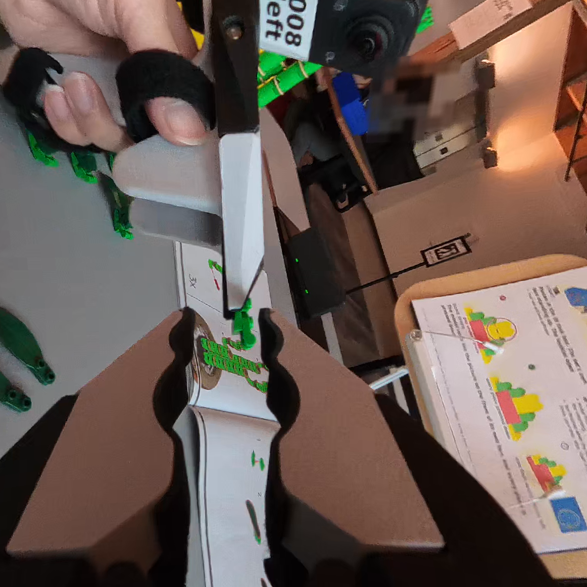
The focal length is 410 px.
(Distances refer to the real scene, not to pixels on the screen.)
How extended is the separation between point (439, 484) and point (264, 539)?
291 millimetres

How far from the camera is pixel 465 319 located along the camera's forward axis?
1.698ft

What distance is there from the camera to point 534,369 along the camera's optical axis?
48.5cm

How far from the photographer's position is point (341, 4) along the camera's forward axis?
21.8cm

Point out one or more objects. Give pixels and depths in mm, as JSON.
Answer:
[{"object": "printed sheet", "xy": [562, 388], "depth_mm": 473}, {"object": "green bamboo model", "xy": [279, 76], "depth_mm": 416}]

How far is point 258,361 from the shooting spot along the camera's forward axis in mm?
405

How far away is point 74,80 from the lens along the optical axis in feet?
0.575

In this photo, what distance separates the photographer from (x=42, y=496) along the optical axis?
61mm

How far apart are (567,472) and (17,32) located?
557mm

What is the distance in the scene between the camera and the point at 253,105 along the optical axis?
0.526ft

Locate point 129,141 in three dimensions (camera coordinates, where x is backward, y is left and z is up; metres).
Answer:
(-0.202, 0.083, 0.072)

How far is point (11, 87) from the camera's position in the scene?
184 millimetres

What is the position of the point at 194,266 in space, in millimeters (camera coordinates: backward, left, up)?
(-371, 95, 20)
